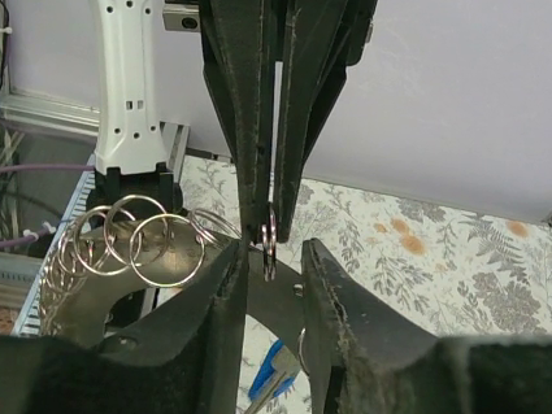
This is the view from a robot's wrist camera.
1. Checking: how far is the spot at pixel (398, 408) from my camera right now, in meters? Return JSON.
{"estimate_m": 0.041}
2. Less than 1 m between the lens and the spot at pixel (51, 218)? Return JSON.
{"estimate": true}
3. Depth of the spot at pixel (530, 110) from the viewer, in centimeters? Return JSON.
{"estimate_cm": 82.7}
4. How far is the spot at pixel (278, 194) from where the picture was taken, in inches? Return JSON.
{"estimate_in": 5.9}
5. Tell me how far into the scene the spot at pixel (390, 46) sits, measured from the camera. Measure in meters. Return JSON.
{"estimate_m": 0.751}
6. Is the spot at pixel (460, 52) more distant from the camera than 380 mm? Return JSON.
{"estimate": true}
